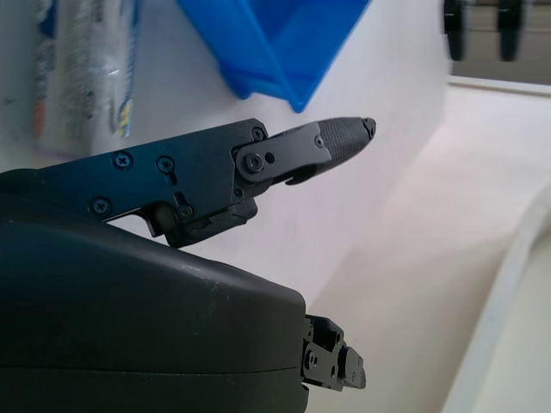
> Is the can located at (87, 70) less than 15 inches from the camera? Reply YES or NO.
YES
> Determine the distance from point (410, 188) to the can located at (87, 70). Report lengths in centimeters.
109.6 centimeters
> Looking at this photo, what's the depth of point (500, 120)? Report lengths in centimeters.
129.7 centimeters
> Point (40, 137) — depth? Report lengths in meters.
0.182 meters
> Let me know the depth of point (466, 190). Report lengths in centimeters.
109.7 centimeters
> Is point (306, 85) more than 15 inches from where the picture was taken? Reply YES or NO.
NO
